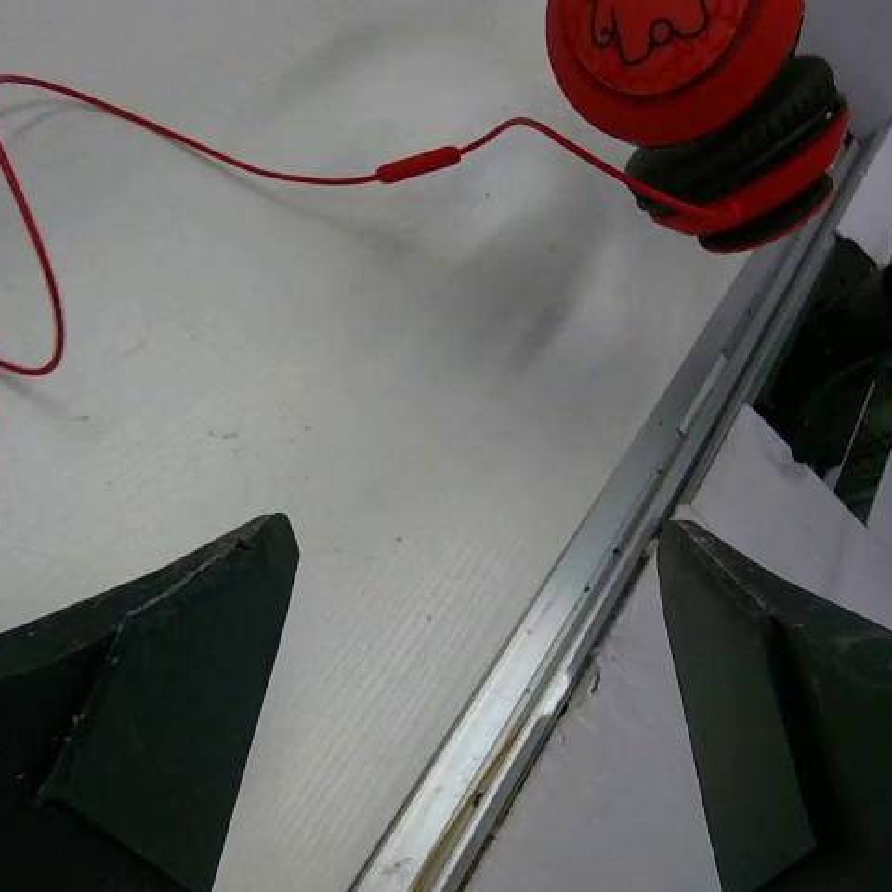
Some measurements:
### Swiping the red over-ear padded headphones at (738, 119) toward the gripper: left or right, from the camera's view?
Left.

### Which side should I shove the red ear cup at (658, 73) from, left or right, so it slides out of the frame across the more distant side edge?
Right.

